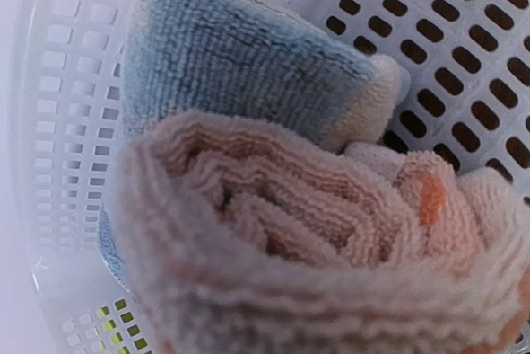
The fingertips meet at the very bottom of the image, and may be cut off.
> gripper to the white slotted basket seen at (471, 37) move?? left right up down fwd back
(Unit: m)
0.062 to the right / 0.101 up / 0.025 forward
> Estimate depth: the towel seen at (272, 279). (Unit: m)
0.048
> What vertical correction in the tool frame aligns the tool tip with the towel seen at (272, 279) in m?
0.054 up
